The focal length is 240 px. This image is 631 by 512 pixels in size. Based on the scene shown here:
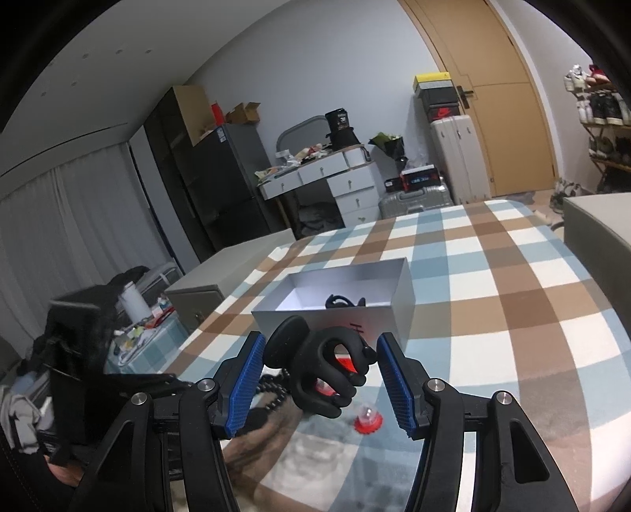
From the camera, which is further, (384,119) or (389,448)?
(384,119)

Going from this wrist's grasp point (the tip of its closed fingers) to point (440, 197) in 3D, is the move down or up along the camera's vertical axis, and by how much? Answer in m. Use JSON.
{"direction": "up", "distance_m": 0.497}

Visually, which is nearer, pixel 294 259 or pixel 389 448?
pixel 389 448

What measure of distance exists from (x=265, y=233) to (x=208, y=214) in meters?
0.798

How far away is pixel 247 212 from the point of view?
2.137 m

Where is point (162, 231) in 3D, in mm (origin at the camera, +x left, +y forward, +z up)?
(2192, 2763, 580)

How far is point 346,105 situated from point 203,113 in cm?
162.0

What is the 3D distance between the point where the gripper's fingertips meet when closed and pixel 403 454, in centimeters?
11.3

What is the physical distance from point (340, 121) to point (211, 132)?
1204 mm

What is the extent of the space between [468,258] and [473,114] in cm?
200.6

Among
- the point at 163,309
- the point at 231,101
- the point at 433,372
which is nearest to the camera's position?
the point at 433,372

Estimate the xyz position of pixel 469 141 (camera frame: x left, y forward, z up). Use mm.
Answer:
(-956, 1205, 866)

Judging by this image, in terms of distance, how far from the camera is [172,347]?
0.819 metres

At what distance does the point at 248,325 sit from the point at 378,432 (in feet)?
0.999

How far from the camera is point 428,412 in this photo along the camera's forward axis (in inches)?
2.43

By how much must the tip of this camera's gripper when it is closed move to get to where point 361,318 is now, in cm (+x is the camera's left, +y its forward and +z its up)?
(-3.5, 9.6, -0.6)

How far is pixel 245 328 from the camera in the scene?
1.324ft

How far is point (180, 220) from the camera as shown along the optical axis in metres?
2.618

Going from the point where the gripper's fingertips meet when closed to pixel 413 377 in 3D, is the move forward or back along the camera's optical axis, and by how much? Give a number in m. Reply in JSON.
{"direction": "back", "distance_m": 0.052}

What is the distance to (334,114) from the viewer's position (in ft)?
4.941

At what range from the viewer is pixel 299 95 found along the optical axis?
1.848 metres

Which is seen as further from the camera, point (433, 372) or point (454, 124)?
point (454, 124)

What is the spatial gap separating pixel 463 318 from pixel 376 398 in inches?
5.18

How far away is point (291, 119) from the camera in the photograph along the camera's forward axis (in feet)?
6.559

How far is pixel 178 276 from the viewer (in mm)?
1699

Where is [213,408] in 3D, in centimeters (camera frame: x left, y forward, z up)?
(3.6, 6.5, -4.4)

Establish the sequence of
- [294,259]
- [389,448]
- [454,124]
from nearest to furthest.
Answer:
[389,448] < [294,259] < [454,124]
